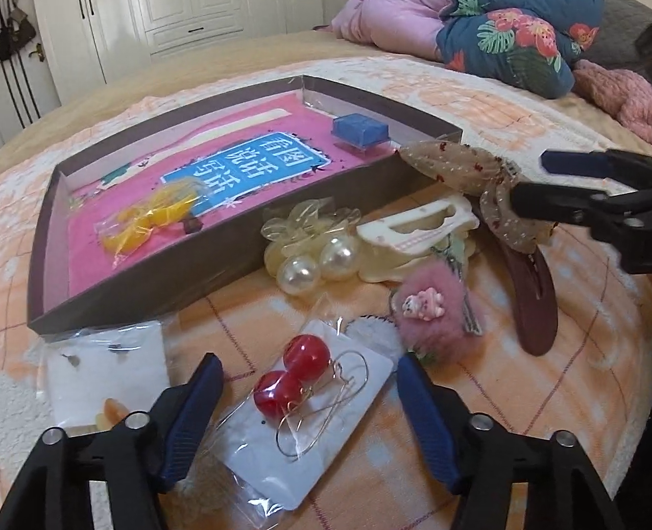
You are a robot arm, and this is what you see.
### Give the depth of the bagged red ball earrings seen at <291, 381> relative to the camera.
Maybe 0.099 metres.

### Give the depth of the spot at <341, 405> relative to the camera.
Maybe 0.106 metres.

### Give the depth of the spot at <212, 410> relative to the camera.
Maybe 0.096 metres.

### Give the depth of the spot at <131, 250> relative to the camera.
Maybe 0.171 metres.

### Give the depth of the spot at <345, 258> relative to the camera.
Maybe 0.144 metres.

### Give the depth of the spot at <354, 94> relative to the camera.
Maybe 0.293 metres.

